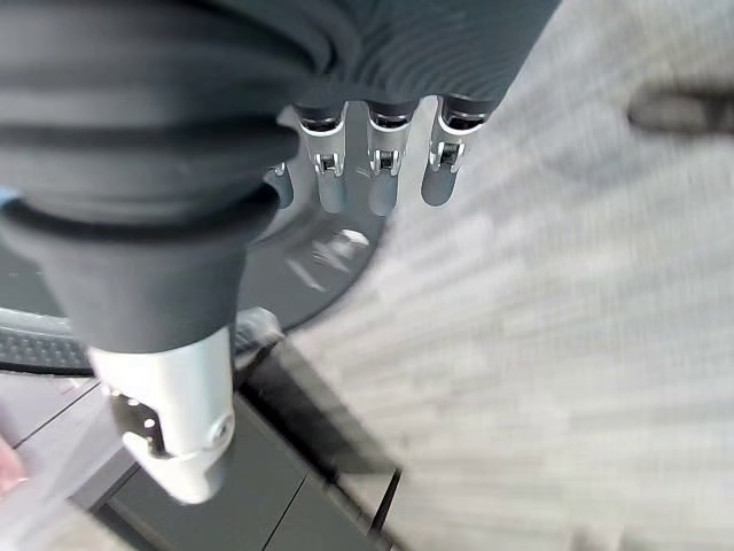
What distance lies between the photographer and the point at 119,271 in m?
0.062

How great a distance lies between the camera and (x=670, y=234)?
0.540 metres

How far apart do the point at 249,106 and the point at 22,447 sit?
1.212m

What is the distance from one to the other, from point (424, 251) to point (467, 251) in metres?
0.083

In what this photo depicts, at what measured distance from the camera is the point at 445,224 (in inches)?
26.96

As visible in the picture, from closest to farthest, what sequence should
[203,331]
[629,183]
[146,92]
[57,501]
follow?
[146,92] < [203,331] < [629,183] < [57,501]

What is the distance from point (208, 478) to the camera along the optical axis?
12.3 centimetres

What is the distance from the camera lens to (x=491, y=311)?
0.753m

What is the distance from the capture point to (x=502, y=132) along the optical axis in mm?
554

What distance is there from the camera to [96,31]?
0.046 metres

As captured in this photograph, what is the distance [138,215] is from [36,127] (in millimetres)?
16

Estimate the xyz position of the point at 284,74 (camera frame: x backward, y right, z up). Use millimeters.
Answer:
(-65, -11, 39)

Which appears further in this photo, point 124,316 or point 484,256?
point 484,256

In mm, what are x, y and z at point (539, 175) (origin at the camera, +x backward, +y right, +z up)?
(-569, 300, 184)

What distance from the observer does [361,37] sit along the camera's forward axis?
0.071 meters

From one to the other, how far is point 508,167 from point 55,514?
1.312 m

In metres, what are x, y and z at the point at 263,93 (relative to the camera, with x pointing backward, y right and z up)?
(-0.063, -0.015, 0.035)

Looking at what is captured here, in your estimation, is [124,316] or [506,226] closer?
[124,316]

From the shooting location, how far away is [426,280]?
773 mm

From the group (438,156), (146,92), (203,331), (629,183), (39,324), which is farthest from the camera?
(629,183)

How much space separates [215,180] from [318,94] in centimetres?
4.0

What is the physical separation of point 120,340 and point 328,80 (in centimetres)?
6.9

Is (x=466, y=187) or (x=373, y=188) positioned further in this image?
(x=466, y=187)
